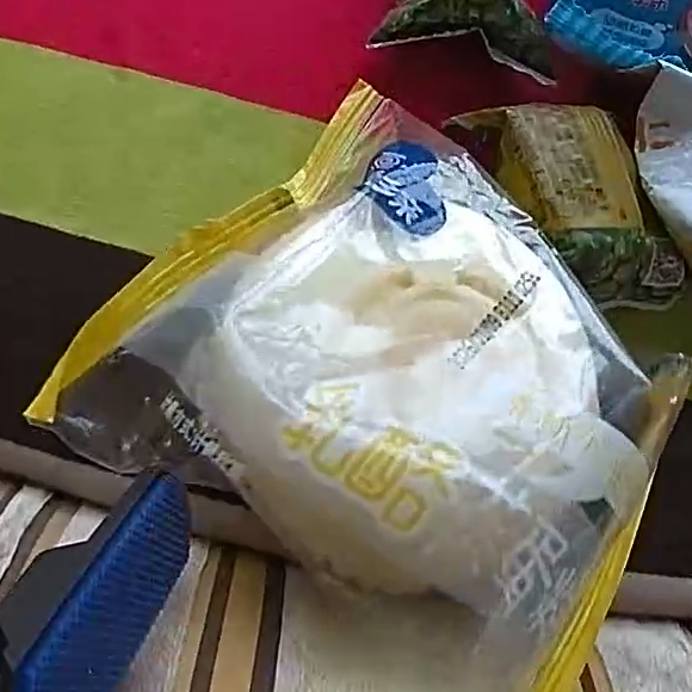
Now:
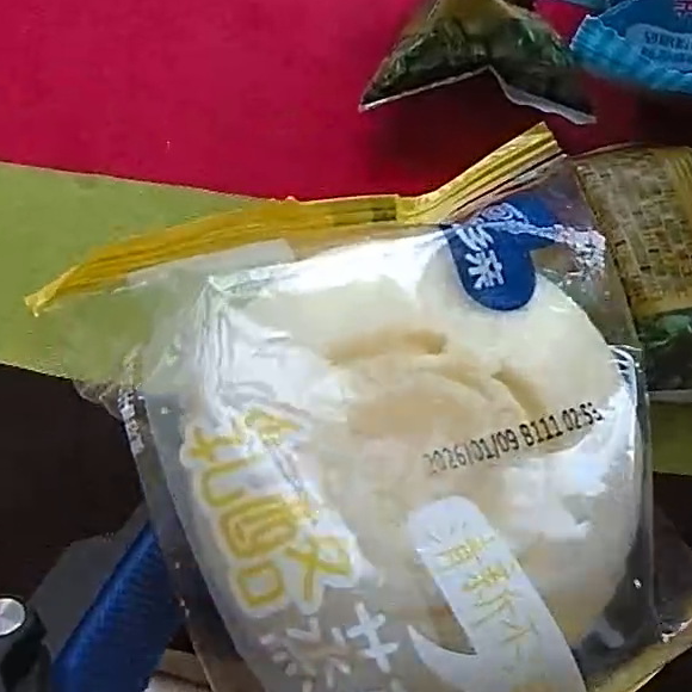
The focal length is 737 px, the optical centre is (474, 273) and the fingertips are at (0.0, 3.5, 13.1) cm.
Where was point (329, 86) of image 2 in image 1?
[338, 26]
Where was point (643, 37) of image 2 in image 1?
[604, 19]
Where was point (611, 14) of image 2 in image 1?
out of view
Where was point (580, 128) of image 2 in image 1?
[544, 88]
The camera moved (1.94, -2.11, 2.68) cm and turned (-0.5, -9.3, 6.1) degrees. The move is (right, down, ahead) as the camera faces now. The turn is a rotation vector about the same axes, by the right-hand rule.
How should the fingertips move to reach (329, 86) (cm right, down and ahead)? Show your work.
Same point in image 1: (338, 26)
Lens distortion: large, but it mostly cancels out here
Without the rotation = (338, 26) rotated by (0.5, 9.3, -6.1) degrees = (433, 33)
Parallax in x = 433 - 329 = 104 px
Pixels from centre = 433 - 474 = -41 px
Depth = (focal length · move right - pixels from centre · move ahead) / parallax = (737 · 1.94 - (-41) · 2.68) / 104 = (1429.78 - (-109.88)) / 104 = 1539.66 / 104 = 14.8 cm
Right of the camera ≈ -3.0 cm
Down from the camera ≈ -3.9 cm
Offset = (right, down, depth) - fingertips = (-3.0, -3.9, 14.8) - (0.0, 3.5, 13.1) = (-3.0, -7.4, 1.7) cm
Between the fingers? no
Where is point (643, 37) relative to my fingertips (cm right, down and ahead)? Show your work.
Same point in image 1: (604, 19)
Lens distortion: large, but it mostly cancels out here
Without the rotation = (604, 19) rotated by (0.5, 9.3, -6.1) degrees = (703, -18)
Parallax in x = 703 - 643 = 60 px
Pixels from centre = 703 - 474 = 229 px
Depth = (focal length · move right - pixels from centre · move ahead) / parallax = (737 · 1.94 - 229 · 2.68) / 60 = (1429.78 - 613.72) / 60 = 816.06 / 60 = 13.6 cm
Right of the camera ≈ 3.3 cm
Down from the camera ≈ -4.6 cm
Offset = (right, down, depth) - fingertips = (3.3, -4.6, 13.6) - (0.0, 3.5, 13.1) = (3.3, -8.1, 0.5) cm
Between the fingers? no
